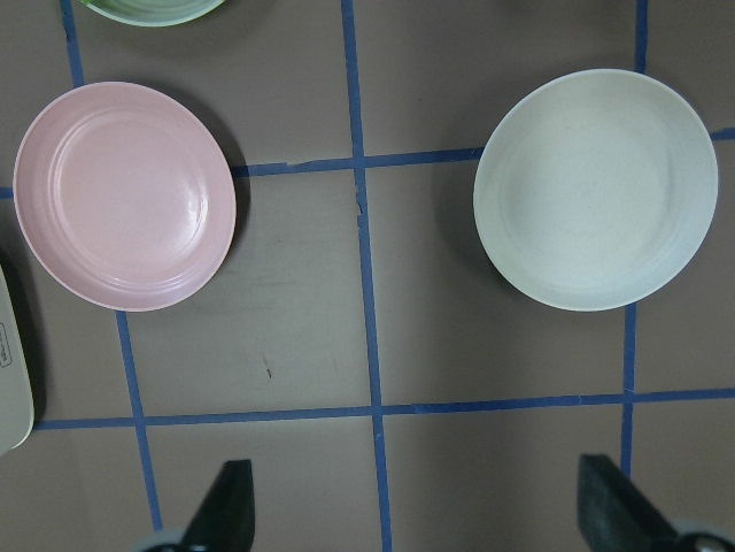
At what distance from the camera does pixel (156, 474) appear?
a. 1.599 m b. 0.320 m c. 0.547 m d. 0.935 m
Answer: c. 0.547 m
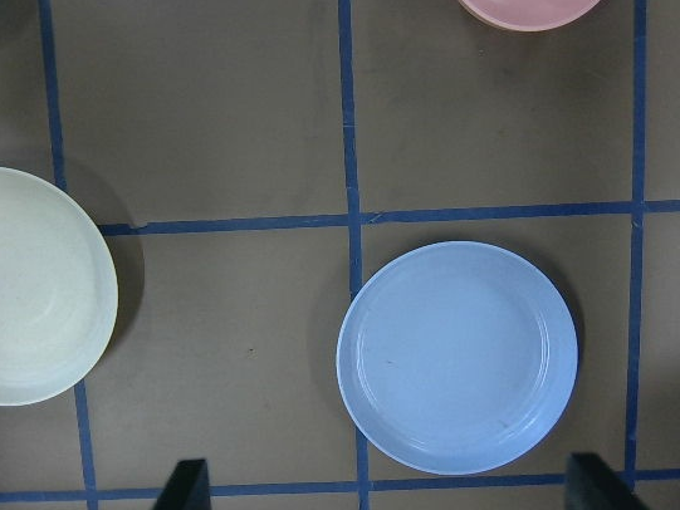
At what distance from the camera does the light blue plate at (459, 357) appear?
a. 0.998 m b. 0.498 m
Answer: b. 0.498 m
